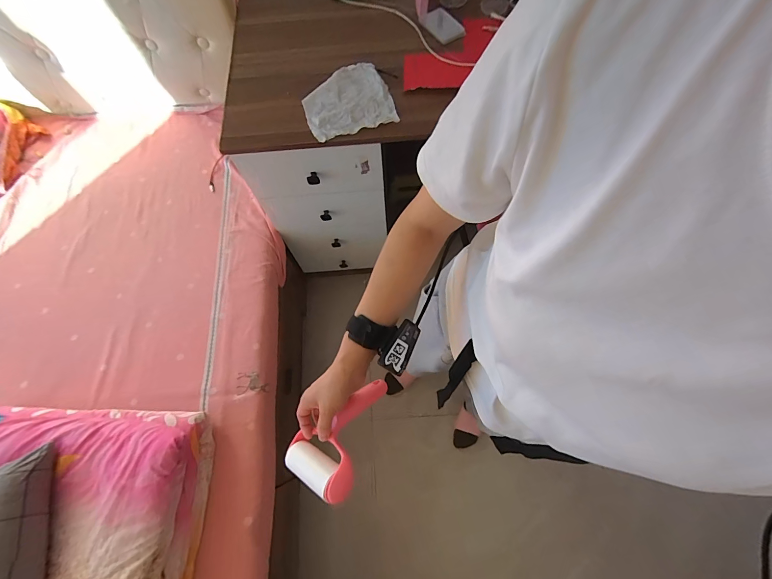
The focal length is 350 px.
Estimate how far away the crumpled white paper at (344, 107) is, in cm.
77.7
